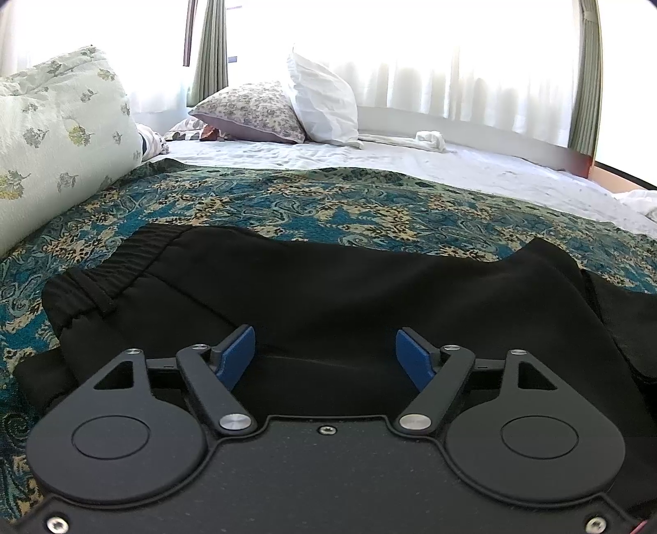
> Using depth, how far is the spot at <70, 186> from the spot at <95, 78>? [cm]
They're about 25.5 cm apart.
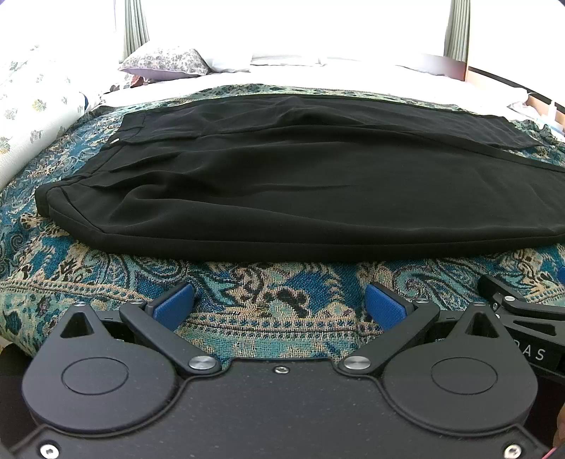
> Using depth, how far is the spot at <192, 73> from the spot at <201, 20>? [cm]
They're about 77.5 cm apart.
